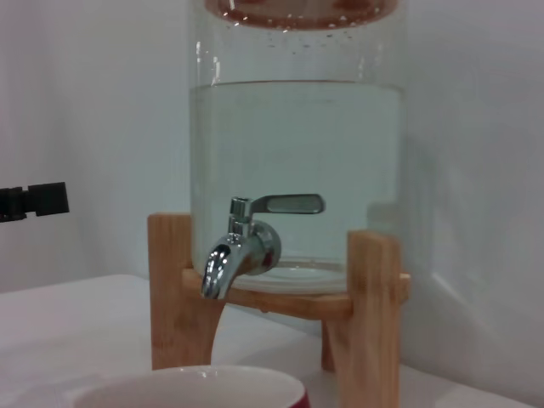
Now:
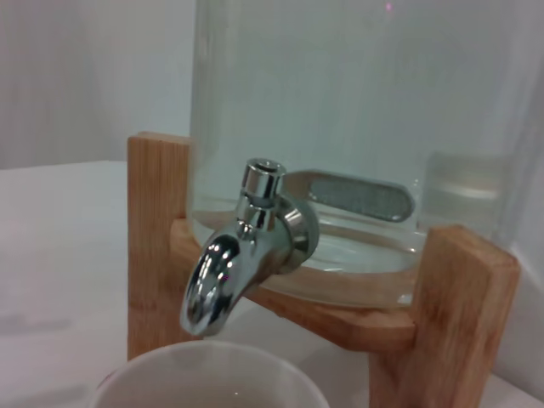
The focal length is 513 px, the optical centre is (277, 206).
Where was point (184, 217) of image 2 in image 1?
[190, 266]
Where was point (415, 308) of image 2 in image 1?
[349, 288]
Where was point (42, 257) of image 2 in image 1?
[70, 342]
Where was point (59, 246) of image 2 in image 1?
[81, 334]
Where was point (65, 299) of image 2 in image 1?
[95, 366]
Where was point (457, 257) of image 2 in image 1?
[364, 243]
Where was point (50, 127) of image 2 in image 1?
[54, 258]
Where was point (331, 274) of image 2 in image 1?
[293, 274]
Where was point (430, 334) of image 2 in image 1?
[359, 299]
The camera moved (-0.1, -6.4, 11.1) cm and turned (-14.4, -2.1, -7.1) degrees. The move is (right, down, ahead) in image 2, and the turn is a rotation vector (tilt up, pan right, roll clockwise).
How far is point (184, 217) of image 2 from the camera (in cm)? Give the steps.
In image 1: (190, 266)
Lens distortion: small
With the camera's turn undone = (190, 266) rotated by (14.4, 2.1, 7.1) degrees = (210, 127)
Shift in y = 127 - 217 = -90 px
Pixels from centre = 127 - 206 = -79 px
Depth = (focal length × move down - pixels from centre × move ahead) / shift = (513 × (-6.4) - (-79) × 11.1) / (-90) = (-3283.2 - (-876.9)) / (-90) = -2406.3 / (-90) = 26.7 cm
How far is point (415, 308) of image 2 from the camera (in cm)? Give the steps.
In image 1: (349, 288)
Lens distortion: small
With the camera's turn undone = (349, 288) rotated by (14.4, 2.1, 7.1) degrees = (365, 168)
Shift in y = 168 - 308 = -140 px
Pixels from centre = 168 - 206 = -38 px
Depth = (focal length × move down - pixels from centre × move ahead) / shift = (513 × (-6.4) - (-38) × 11.1) / (-140) = (-3283.2 - (-421.8)) / (-140) = -2861.4 / (-140) = 20.4 cm
